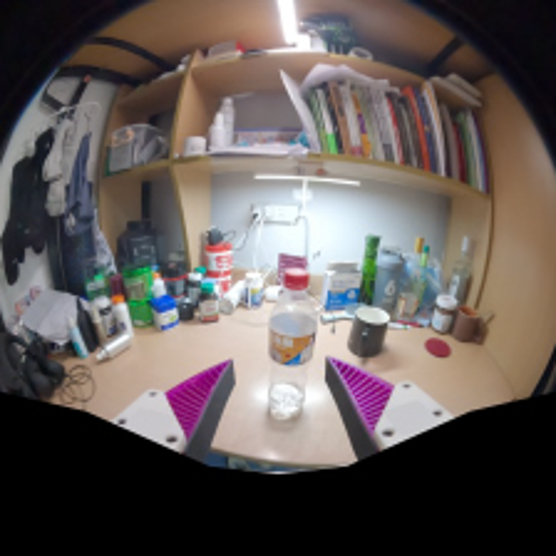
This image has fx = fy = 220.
Is the plastic bottle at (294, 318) more than 100mm wide from edge to edge? (Y/N) N
i want the black mug at (368, 326) where the plastic bottle at (294, 318) is. how far left/right, up/down and forward/back in camera terms? Roughly is fine. left: 189mm / up: 64mm / back: 208mm
What should the robot do to move the red lid at (294, 279) to where the black mug at (368, 326) is? Give the distances along the camera's left/right, up/down and forward/back. Roughly is fine. right: 189mm / down: 112mm / forward: 204mm
